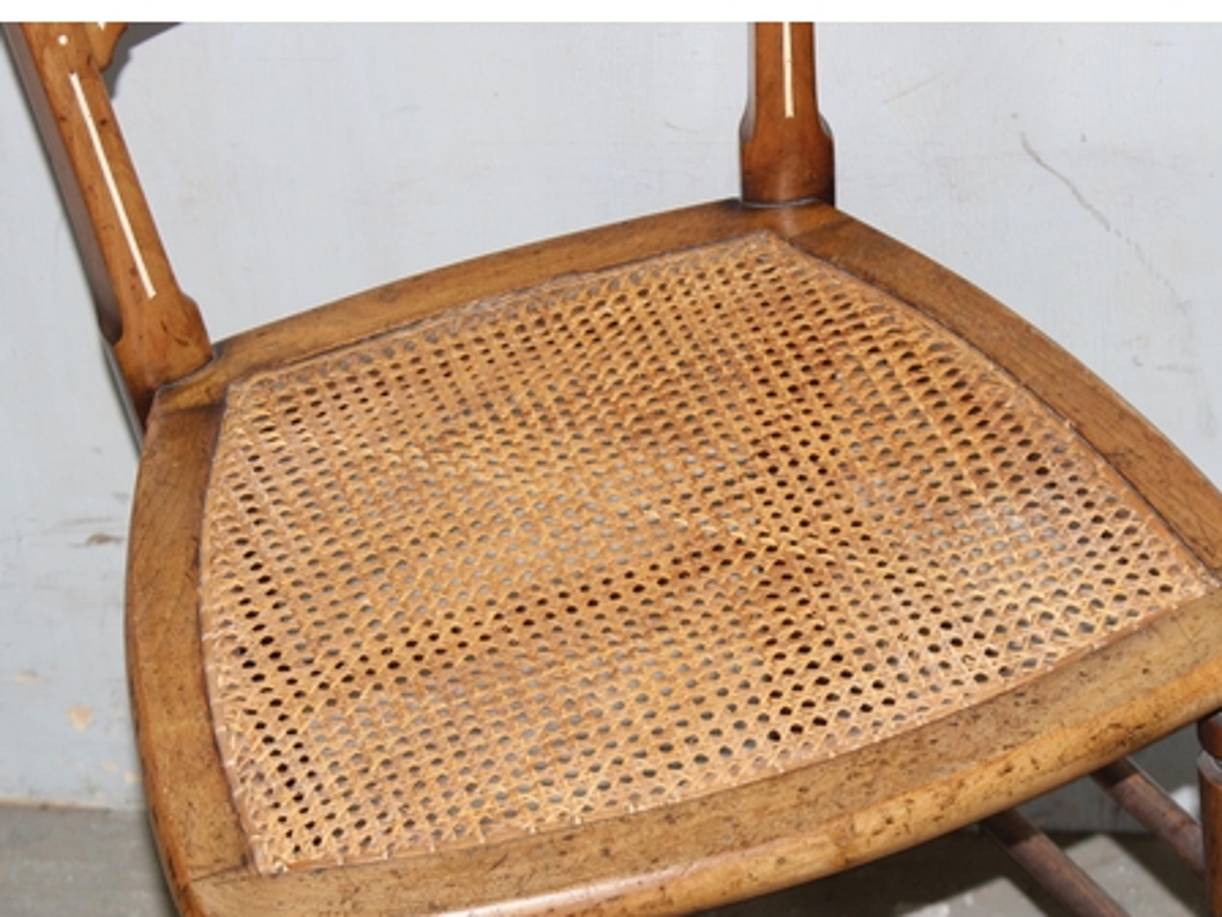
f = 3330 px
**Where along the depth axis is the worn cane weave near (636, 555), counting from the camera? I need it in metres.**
1.241 m

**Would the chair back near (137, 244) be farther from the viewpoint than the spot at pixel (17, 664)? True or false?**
false

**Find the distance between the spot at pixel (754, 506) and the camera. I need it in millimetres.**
1253 mm

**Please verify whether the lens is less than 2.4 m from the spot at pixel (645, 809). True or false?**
true

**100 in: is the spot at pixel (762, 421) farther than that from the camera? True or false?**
false

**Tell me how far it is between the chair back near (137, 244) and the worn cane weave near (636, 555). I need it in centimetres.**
23.9 cm

